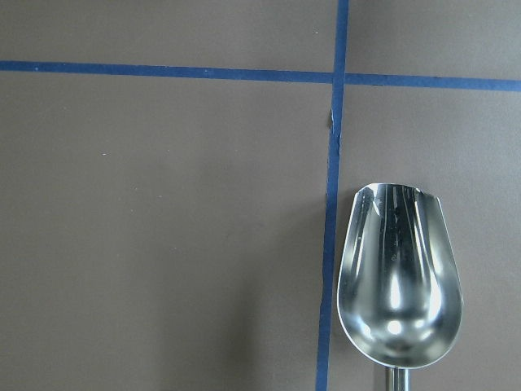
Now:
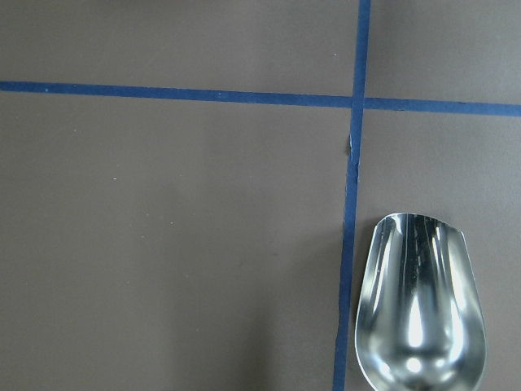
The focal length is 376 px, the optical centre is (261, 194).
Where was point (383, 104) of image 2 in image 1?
[363, 80]
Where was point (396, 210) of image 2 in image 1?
[377, 180]
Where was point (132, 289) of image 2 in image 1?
[121, 261]
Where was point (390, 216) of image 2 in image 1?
[369, 186]
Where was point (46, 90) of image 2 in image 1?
[36, 69]
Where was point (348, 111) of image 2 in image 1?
[329, 86]
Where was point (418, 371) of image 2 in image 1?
[398, 332]
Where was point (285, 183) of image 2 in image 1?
[270, 156]
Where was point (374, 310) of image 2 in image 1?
[356, 277]
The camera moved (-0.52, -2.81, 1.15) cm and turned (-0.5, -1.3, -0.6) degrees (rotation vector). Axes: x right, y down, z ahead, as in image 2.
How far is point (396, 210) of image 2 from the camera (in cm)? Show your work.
In image 1: (377, 180)
Lens distortion: small
With the camera's turn undone = (377, 180) rotated by (0.5, 1.3, 0.6) degrees = (387, 178)
Shift in y = 178 - 210 = -32 px
Pixels from centre = 178 - 194 = -16 px
Depth = (focal length · move down - pixels from centre · move ahead) / shift = (376 · (-2.81) - (-16) · 1.15) / (-32) = (-1056.56 - (-18.4)) / (-32) = -1038.16 / (-32) = 32.4 cm
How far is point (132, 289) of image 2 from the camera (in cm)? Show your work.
In image 1: (121, 261)
Lens distortion: small
With the camera's turn undone = (121, 261) rotated by (0.5, 1.3, 0.6) degrees = (130, 256)
Shift in y = 256 - 289 = -33 px
Pixels from centre = 256 - 194 = 62 px
Depth = (focal length · move down - pixels from centre · move ahead) / shift = (376 · (-2.81) - 62 · 1.15) / (-33) = (-1056.56 - 71.3) / (-33) = -1127.86 / (-33) = 34.2 cm
